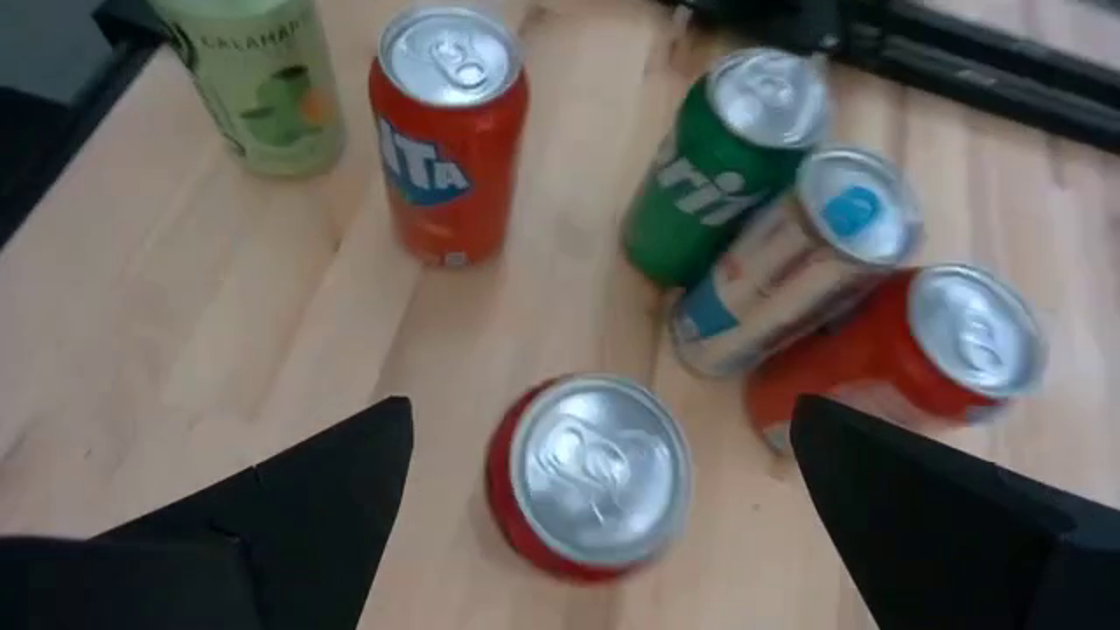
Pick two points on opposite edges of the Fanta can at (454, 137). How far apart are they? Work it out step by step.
Physical span ≈ 5.7 cm
Opposite edges: (378, 137), (520, 137)
Apparent span = 520 − 378 = 142 px
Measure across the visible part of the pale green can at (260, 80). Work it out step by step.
Physical span ≈ 5.9 cm
Opposite edges: (200, 93), (329, 67)
Apparent span = √((329 − 200)² + (93 − 67)²) = 132 px
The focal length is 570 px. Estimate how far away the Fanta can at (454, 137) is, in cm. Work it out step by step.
Depth = focal length × physical span ÷ apparent span = 570 × 5.7 ÷ 142 = 22.9 cm
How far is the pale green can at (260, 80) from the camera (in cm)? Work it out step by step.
Depth = focal length × physical span ÷ apparent span = 570 × 5.9 ÷ 132 = 25.5 cm
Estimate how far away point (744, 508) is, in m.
0.290
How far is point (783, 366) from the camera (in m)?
0.279
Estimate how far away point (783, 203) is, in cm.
21.4
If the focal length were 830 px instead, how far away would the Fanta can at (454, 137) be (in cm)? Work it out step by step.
Depth = focal length × physical span ÷ apparent span = 830 × 5.7 ÷ 142 = 33.3 cm
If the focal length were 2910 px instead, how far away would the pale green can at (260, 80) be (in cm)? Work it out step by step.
Depth = focal length × physical span ÷ apparent span = 2910 × 5.9 ÷ 132 = 130.1 cm
